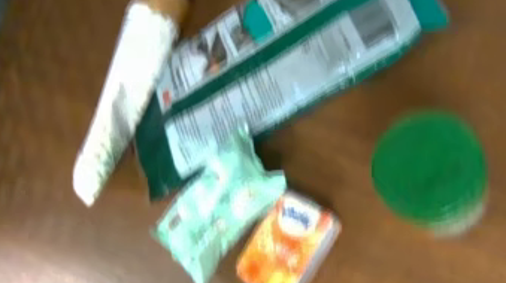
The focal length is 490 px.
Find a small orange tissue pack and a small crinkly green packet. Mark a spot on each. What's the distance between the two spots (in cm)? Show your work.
Small orange tissue pack: pixel (296, 233), depth ≈ 36.2 cm
Small crinkly green packet: pixel (233, 191), depth ≈ 37.4 cm
Difference across the image ≈ 5.7 cm
Depth difference = 37.4 - 36.2 = 1.2 cm
Straight-line distance = √(difference across the image² + depth difference²) = √(5.7² + 1.2²) = 5.8 cm
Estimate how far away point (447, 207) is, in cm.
27.4
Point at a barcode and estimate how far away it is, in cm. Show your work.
Position in the image: (372, 23)
Opposite edges: (357, 31), (390, 14)
Span in the image = √((390 - 357)² + (31 - 14)²) = 37 px
Physical span ≈ 3.0 cm
Depth = focal length · physical span / span in the image = 490 · 3.0 / 37 = 39.7 cm
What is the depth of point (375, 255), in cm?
36.3
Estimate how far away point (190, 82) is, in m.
0.450
